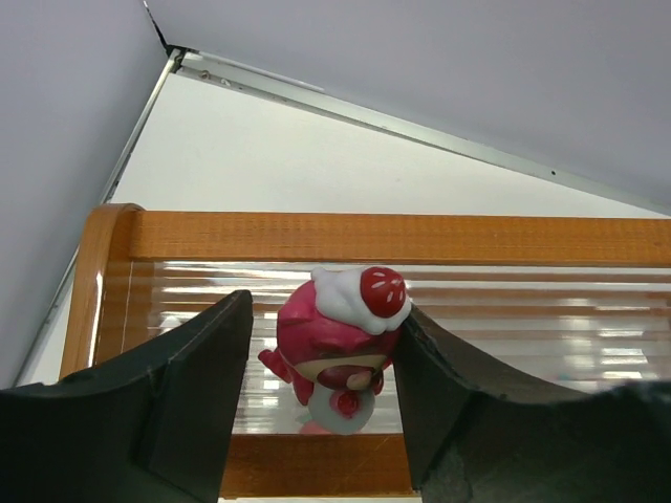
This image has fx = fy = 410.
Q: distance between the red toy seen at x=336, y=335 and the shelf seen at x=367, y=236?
roughly 0.062 m
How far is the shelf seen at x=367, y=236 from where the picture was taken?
roughly 0.166 m
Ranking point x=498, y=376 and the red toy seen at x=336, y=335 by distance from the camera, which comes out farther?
the red toy seen at x=336, y=335
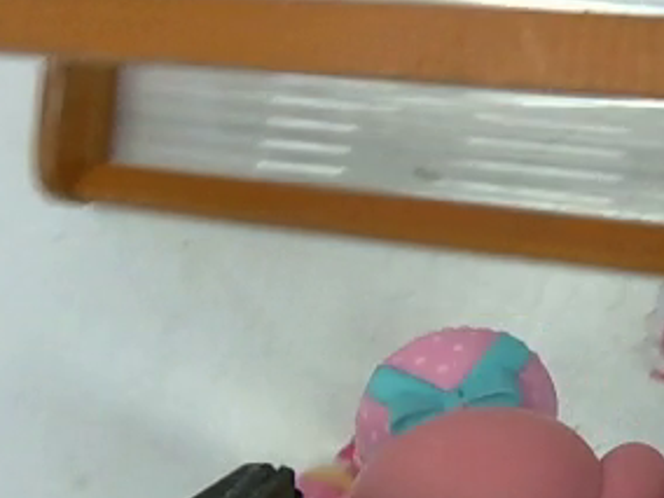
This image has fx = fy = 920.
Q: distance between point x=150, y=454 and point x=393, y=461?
roughly 0.344 m
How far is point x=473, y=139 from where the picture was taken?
roughly 0.389 m
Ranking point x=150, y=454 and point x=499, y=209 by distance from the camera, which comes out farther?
point x=150, y=454
